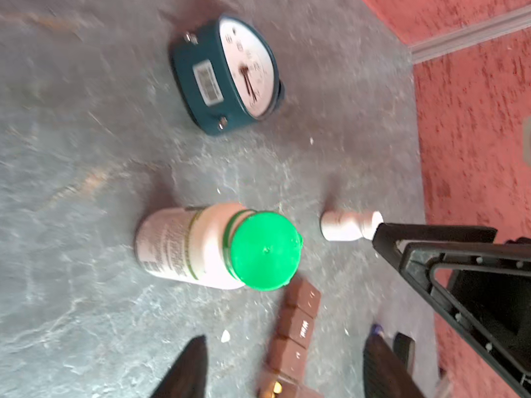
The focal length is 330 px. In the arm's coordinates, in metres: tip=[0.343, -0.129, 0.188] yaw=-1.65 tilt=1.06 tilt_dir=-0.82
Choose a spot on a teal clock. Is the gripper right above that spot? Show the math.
Teal clock: at (222, 56)
Spot straight below the gripper: (58, 300)
Error right in the image ≈ 0.067 m
Error up in the image ≈ 0.162 m
Image right, in the arm's axes = (cos(yaw), sin(yaw)) = (cos(-1.65), sin(-1.65)) = (-0.079, -0.997)
Image up, in the arm's axes = (-sin(yaw), cos(yaw)) = (0.997, -0.079)
Move = error right × image right + error up × image up = 0.067 × (-0.079, -0.997) + 0.162 × (0.997, -0.079) = (0.156, -0.080) m
Goal = tip + move = (0.343, -0.129) + (0.156, -0.080) = (0.499, -0.209) m
Distance to move = √(0.156² + (-0.080)²) = 0.175 m
Lined up (within 0.02 m)? 0.175 ≥ 0.02, so no
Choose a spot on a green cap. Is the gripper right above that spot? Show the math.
Green cap: at (267, 241)
Spot straight below the gripper: (58, 300)
Error right in the image ≈ 0.060 m
Error up in the image ≈ 0.032 m
Image right, in the arm's axes = (cos(yaw), sin(yaw)) = (cos(-1.65), sin(-1.65)) = (-0.079, -0.997)
Image up, in the arm's axes = (-sin(yaw), cos(yaw)) = (0.997, -0.079)
Move = error right × image right + error up × image up = 0.060 × (-0.079, -0.997) + 0.032 × (0.997, -0.079) = (0.027, -0.062) m
Goal = tip + move = (0.343, -0.129) + (0.027, -0.062) = (0.370, -0.191) m
Distance to move = √(0.027² + (-0.062)²) = 0.068 m
Lined up (within 0.02 m)? 0.068 ≥ 0.02, so no
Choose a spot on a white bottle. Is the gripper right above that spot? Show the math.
White bottle: at (225, 245)
Spot straight below the gripper: (58, 300)
Error right in the image ≈ 0.048 m
Error up in the image ≈ 0.030 m
Image right, in the arm's axes = (cos(yaw), sin(yaw)) = (cos(-1.65), sin(-1.65)) = (-0.079, -0.997)
Image up, in the arm's axes = (-sin(yaw), cos(yaw)) = (0.997, -0.079)
Move = error right × image right + error up × image up = 0.048 × (-0.079, -0.997) + 0.030 × (0.997, -0.079) = (0.026, -0.050) m
Goal = tip + move = (0.343, -0.129) + (0.026, -0.050) = (0.369, -0.179) m
Distance to move = √(0.026² + (-0.050)²) = 0.056 m
Lined up (within 0.02 m)? 0.056 ≥ 0.02, so no
